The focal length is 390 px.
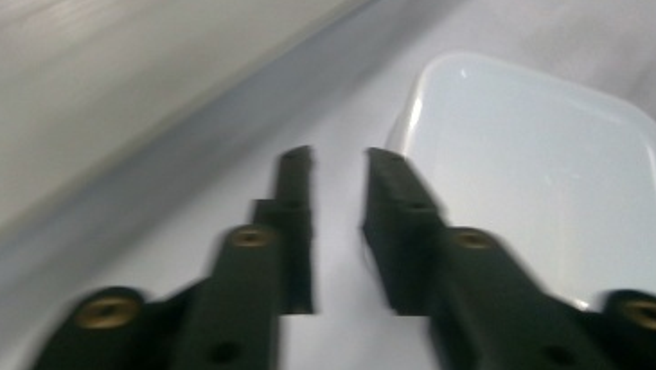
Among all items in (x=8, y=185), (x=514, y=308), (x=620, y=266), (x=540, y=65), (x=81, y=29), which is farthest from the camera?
(x=540, y=65)

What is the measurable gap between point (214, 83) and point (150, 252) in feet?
0.31

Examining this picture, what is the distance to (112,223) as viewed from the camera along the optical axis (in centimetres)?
18.7

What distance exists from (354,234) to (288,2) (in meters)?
0.15

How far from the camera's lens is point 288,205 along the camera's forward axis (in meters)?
0.09

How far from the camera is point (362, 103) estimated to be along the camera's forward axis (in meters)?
0.24

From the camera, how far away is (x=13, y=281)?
0.555ft

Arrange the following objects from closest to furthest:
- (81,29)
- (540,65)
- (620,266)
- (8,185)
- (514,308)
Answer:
(514,308) → (620,266) → (8,185) → (81,29) → (540,65)

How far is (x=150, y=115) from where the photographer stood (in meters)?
0.20

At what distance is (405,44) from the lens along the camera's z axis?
269mm

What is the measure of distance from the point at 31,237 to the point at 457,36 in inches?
11.24

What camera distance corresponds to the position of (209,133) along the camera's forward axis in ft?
0.71

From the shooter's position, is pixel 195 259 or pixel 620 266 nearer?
pixel 620 266

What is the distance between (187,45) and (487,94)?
0.529 ft

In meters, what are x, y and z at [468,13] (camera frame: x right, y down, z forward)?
(0.103, -0.127, 0.292)

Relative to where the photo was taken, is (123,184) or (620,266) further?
(123,184)

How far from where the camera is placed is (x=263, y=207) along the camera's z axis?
8.8cm

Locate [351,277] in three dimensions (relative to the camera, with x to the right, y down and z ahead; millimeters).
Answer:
(12, 47, 199)

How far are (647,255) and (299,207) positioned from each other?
0.15m

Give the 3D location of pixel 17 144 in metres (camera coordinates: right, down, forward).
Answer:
(-0.149, -0.019, 0.180)

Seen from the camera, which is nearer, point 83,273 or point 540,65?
point 83,273

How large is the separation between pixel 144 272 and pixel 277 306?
14.6 cm

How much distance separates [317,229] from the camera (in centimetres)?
20.6
